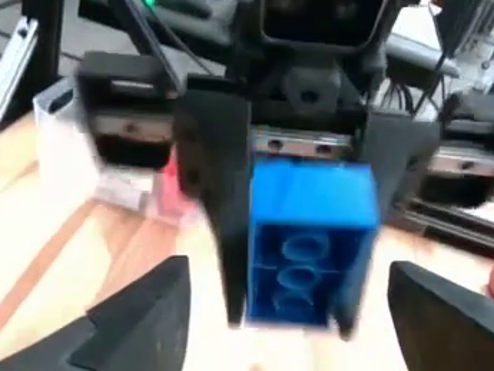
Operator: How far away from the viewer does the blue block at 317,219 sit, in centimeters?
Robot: About 11.6 centimeters.
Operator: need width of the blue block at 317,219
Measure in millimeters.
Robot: About 32 millimeters.
